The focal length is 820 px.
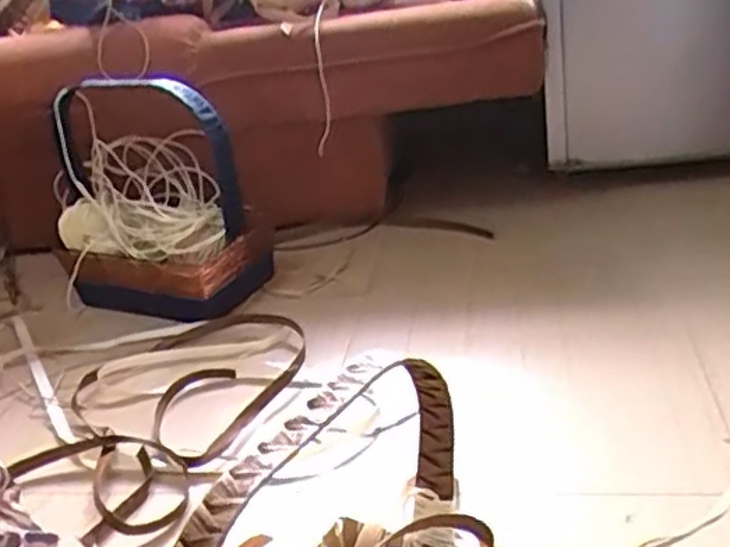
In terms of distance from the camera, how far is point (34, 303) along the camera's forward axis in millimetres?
1961

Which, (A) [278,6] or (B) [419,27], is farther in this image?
(A) [278,6]

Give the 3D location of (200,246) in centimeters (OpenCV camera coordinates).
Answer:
(-32.9, -5.4, 163.1)

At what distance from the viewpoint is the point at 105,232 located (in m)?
1.69

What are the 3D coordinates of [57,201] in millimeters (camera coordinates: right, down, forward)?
(-661, -155, 1757)

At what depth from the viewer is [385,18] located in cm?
171.6

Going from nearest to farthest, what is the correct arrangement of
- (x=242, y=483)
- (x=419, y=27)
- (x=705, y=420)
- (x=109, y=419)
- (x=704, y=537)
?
1. (x=242, y=483)
2. (x=704, y=537)
3. (x=705, y=420)
4. (x=109, y=419)
5. (x=419, y=27)

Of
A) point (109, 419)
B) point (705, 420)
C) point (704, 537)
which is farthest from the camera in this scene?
point (109, 419)

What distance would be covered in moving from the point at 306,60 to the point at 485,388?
77.7 centimetres

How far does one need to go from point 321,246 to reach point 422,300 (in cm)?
33.3

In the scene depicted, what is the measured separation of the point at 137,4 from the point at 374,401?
1.03 m

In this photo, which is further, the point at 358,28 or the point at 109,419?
the point at 358,28

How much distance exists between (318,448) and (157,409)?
0.32 meters

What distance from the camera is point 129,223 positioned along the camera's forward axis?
1715 millimetres

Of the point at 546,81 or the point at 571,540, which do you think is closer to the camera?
the point at 571,540

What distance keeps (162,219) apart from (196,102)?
0.935ft

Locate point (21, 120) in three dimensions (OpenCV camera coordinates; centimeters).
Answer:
(-74.4, -33.1, 176.7)

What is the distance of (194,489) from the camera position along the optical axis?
3.935 ft

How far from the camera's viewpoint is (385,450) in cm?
125.0

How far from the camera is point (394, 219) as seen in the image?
205.4cm

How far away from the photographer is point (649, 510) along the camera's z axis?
1.04 m

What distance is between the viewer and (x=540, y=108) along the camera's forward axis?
1842mm

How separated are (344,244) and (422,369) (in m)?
1.14
